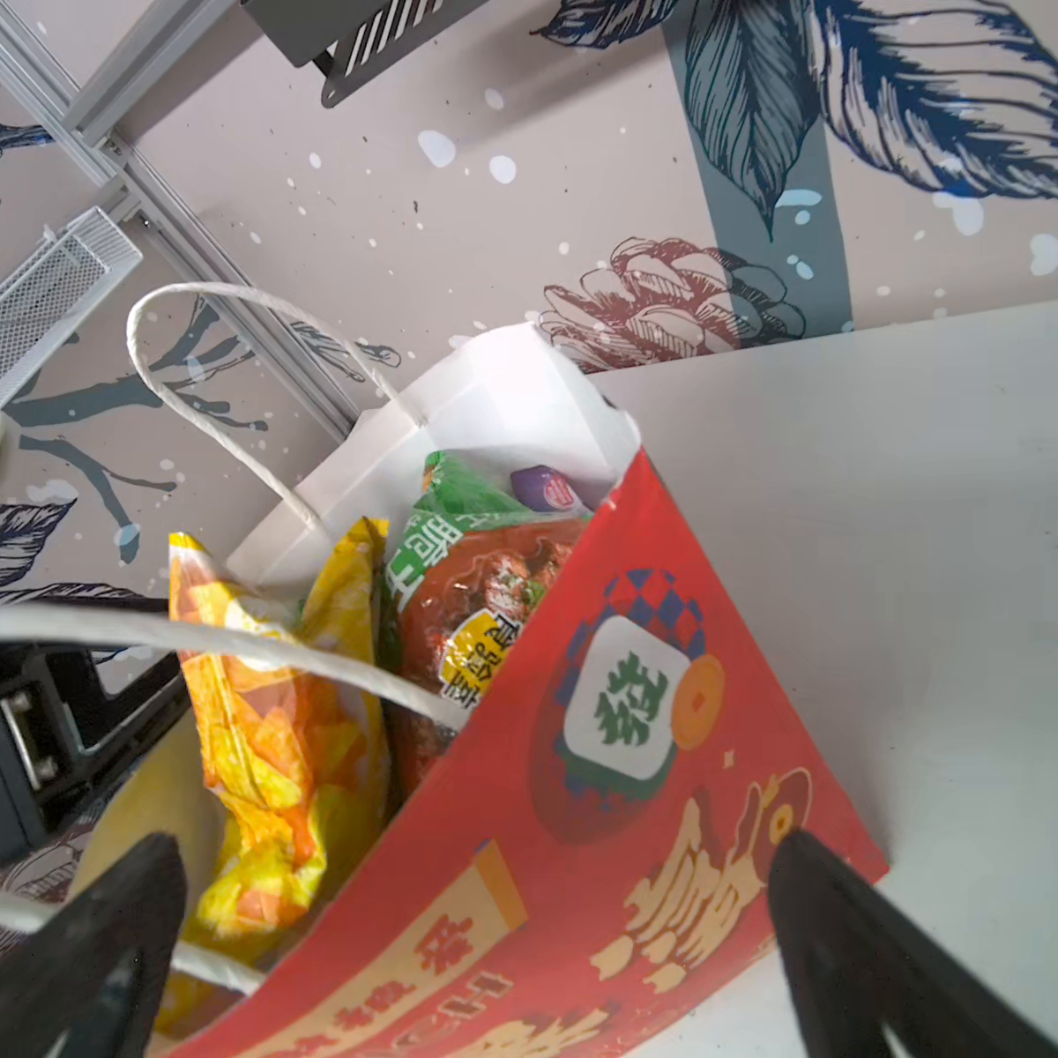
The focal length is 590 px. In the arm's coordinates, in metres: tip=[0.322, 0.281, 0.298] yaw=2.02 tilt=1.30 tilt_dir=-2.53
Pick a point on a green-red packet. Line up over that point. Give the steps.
Green-red packet: at (460, 597)
Going straight down, the gripper lands at: (799, 1042)
Error right in the picture ≈ -0.015 m
Error up in the picture ≈ 0.070 m
Picture right, in the arm's axes = (cos(yaw), sin(yaw)) = (cos(2.02), sin(2.02)) = (-0.434, 0.901)
Picture up, in the arm's axes = (-sin(yaw), cos(yaw)) = (-0.901, -0.434)
Move = error right * picture right + error up * picture up = -0.015 * (-0.434, 0.901) + 0.070 * (-0.901, -0.434) = (-0.057, -0.044) m
New position = tip + move = (0.322, 0.281) + (-0.057, -0.044) = (0.265, 0.237) m
Length of the move = sqrt((-0.057)^2 + (-0.044)^2) = 0.072 m
Already lined up (within 0.02 m)? 0.072 >= 0.02, so no
